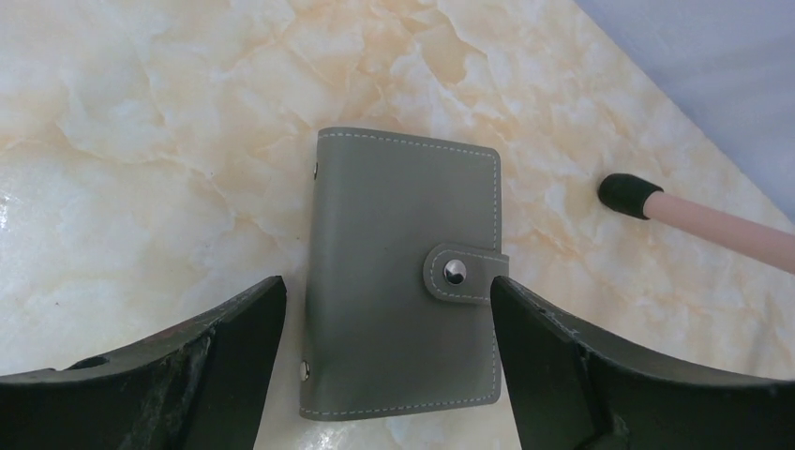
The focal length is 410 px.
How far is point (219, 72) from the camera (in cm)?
15.1
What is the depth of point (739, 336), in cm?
23.9
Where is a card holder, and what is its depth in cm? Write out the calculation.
Location: (407, 260)
Edge pixels: (398, 415), (416, 137)
Size in the image = sqrt((416 - 398)**2 + (415 - 137)**2) = 279 px
True size ~ 10.6 cm
Depth = focal length * true size / size in the image = 410 * 10.6 / 279 = 15.6 cm
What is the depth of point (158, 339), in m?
0.09
